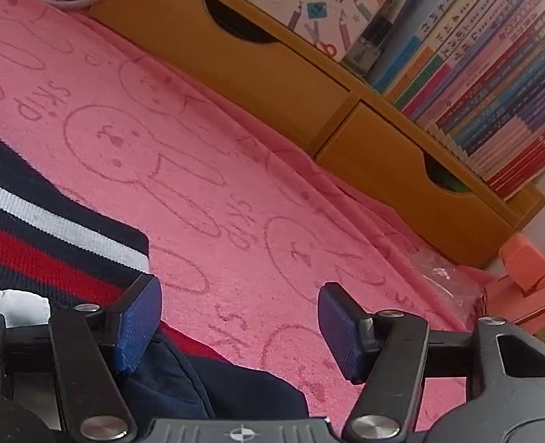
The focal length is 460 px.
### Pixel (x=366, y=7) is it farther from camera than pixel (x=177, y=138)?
Yep.

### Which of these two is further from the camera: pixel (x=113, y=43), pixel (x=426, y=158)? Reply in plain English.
Pixel (x=426, y=158) is the farther one.

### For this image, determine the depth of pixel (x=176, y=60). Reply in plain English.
About 14.1 in from the camera.

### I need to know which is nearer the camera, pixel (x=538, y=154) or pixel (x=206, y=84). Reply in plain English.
It's pixel (x=206, y=84).

